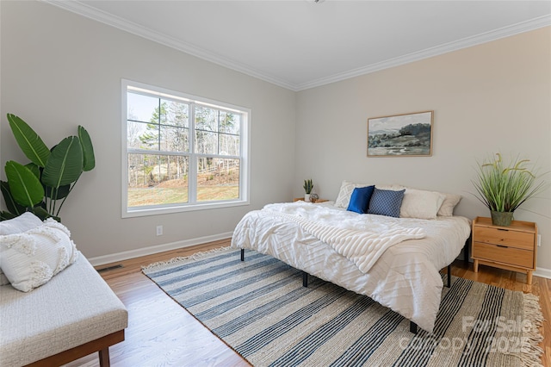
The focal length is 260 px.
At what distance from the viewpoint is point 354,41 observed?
3.19 meters

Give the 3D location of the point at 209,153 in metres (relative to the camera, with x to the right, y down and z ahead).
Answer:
(-1.00, -0.45, 3.89)

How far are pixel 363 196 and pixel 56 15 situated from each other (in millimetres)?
3851

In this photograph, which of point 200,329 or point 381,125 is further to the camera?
point 381,125

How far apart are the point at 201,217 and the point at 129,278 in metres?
1.33

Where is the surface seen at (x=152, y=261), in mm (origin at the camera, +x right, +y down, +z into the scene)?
(-1433, 910, 2988)

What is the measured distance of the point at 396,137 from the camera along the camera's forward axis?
3.70 m

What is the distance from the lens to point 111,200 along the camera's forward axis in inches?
115

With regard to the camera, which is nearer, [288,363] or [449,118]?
[288,363]

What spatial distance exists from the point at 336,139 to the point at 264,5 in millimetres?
2426

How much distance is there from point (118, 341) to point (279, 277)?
1595mm

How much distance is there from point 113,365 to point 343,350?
4.38 feet

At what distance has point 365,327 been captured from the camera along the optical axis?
1798mm

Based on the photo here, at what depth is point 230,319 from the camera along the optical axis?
1881 millimetres

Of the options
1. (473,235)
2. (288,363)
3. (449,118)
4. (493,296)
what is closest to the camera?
(288,363)

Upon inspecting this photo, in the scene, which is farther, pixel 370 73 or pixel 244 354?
pixel 370 73

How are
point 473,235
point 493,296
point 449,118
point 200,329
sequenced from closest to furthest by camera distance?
point 200,329 → point 493,296 → point 473,235 → point 449,118

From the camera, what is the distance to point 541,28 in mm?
2703

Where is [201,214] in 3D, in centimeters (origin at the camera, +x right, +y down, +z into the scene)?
(-107, 45, 373)

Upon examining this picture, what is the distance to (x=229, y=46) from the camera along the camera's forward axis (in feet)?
11.2

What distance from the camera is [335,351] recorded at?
1.57 metres

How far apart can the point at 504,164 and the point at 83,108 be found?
15.4 ft

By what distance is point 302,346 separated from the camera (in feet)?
5.23
